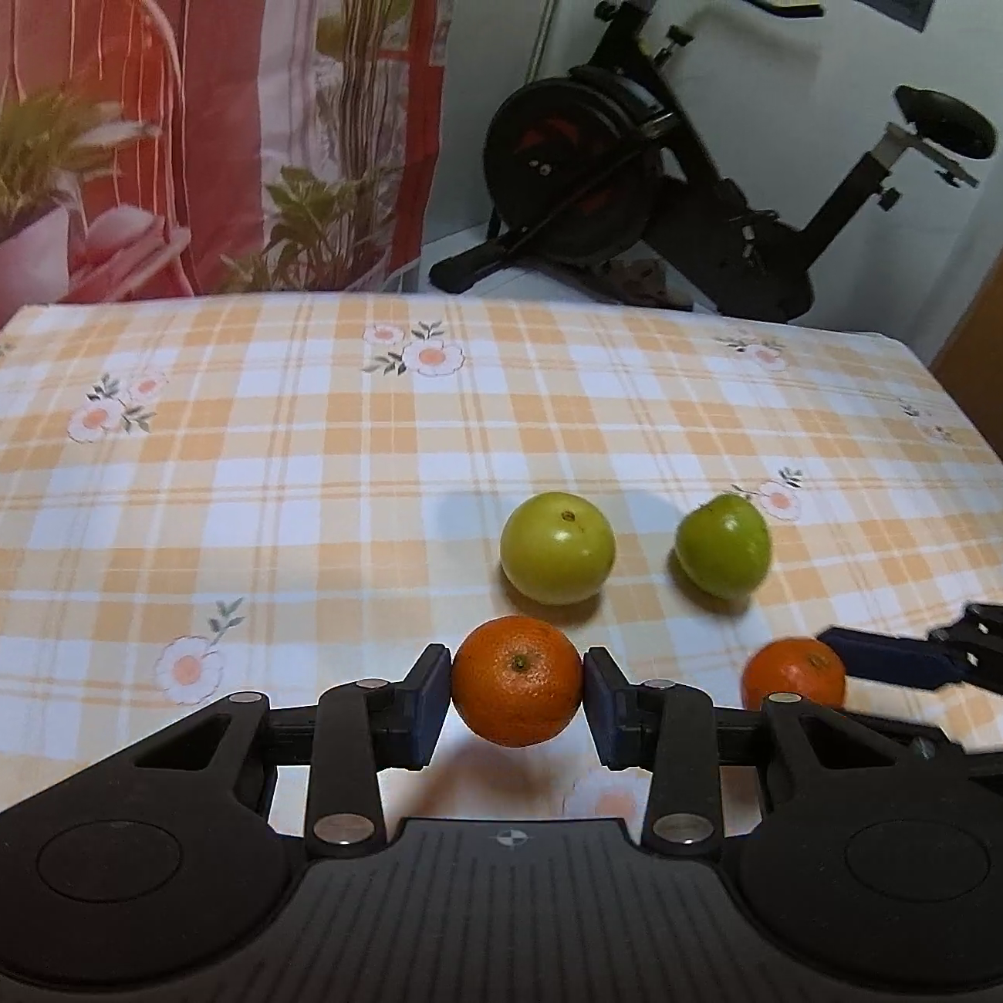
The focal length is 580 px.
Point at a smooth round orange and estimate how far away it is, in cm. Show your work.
Location: (515, 670)
Edges: (516, 615), (516, 746)
Apparent span = 746 - 615 = 131 px
True span ~ 3.3 cm
Distance = focal length * true span / apparent span = 580 * 3.3 / 131 = 14.6 cm
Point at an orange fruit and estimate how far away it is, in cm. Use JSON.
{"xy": [805, 666], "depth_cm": 16.7}
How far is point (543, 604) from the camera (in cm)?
25.1
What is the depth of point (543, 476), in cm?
29.8
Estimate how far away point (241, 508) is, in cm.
25.3
